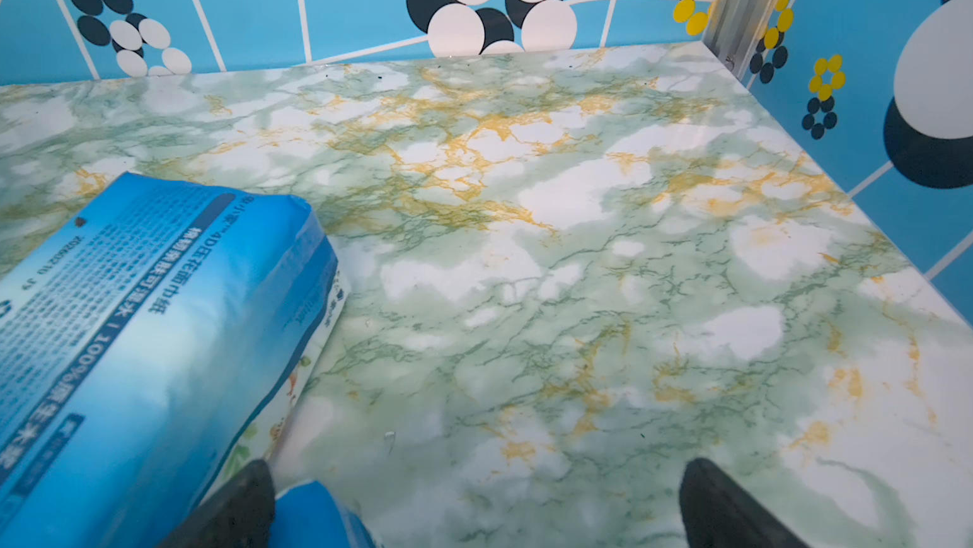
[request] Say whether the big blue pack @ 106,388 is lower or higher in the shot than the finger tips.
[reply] The big blue pack @ 106,388 is higher in the shot.
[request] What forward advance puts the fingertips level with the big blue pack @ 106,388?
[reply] Roughly 2.3 cm.
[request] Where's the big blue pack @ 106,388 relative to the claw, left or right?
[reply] From what I can see, left.
